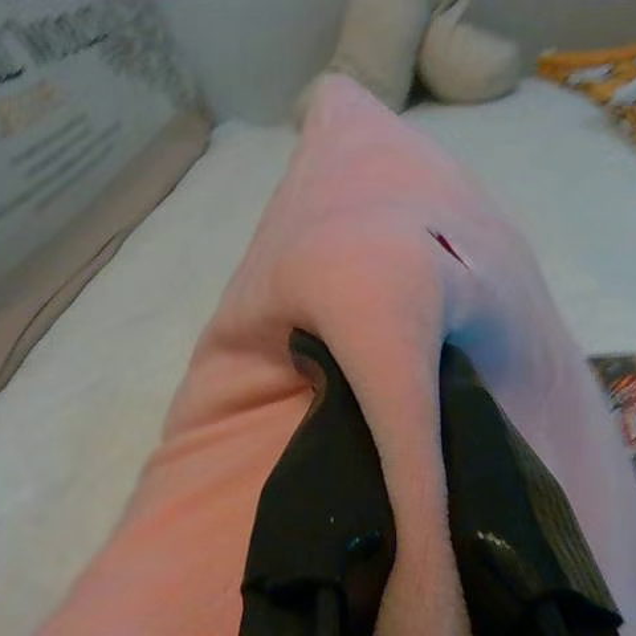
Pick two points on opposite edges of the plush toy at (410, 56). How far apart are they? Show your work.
Real span ≈ 37.5 cm
Edges: (334, 56), (518, 56)
Span in pixels = 518 - 334 = 184 px
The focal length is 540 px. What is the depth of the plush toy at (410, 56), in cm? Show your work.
Depth = focal length · real span / span in pixels = 540 · 37.5 / 184 = 110.1 cm
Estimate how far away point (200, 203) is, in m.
0.904
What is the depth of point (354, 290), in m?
0.084
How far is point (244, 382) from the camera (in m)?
0.129
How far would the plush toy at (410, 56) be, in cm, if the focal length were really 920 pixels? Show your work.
Depth = focal length · real span / span in pixels = 920 · 37.5 / 184 = 187.5 cm
